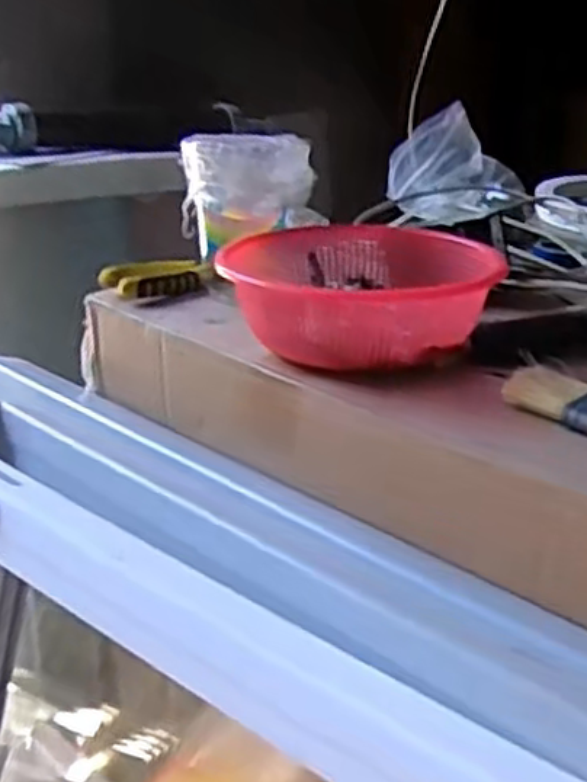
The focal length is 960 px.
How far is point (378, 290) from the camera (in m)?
0.62
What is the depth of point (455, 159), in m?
0.92
